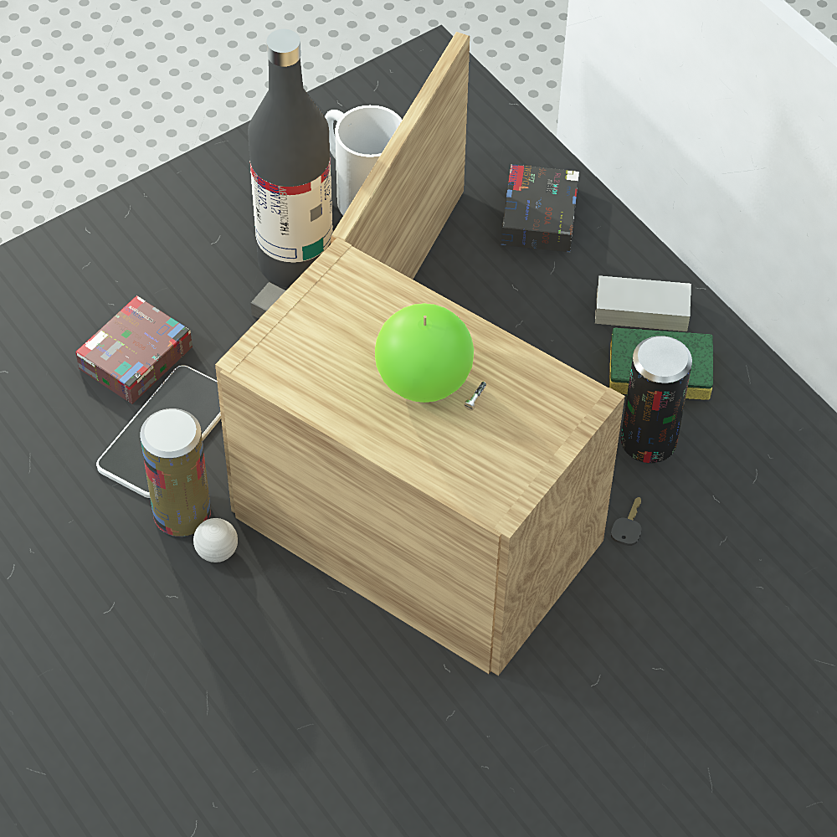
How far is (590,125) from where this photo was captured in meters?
2.588

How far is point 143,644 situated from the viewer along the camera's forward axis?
1.895 meters

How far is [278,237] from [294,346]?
29.0cm

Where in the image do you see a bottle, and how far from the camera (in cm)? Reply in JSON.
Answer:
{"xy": [289, 168], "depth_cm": 199.1}

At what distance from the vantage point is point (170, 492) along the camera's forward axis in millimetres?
1898

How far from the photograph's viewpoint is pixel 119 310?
6.938 feet

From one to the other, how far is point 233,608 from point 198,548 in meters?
0.062

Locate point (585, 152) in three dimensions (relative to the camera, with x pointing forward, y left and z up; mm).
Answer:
(2631, -205, 326)

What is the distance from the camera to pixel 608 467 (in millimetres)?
1852

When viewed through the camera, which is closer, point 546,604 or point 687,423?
point 546,604

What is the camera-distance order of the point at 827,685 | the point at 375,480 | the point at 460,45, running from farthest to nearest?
the point at 460,45
the point at 827,685
the point at 375,480

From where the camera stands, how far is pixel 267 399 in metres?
1.777

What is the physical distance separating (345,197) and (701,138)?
460mm

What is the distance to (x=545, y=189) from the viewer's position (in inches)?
85.65

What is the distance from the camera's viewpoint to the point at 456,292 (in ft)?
6.995

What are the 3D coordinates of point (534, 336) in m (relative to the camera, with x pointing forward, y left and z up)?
(2.100, -0.113, 0.080)

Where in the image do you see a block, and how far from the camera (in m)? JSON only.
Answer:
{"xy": [643, 303], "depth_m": 2.096}

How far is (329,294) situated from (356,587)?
27.0cm

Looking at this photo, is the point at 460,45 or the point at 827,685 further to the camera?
the point at 460,45
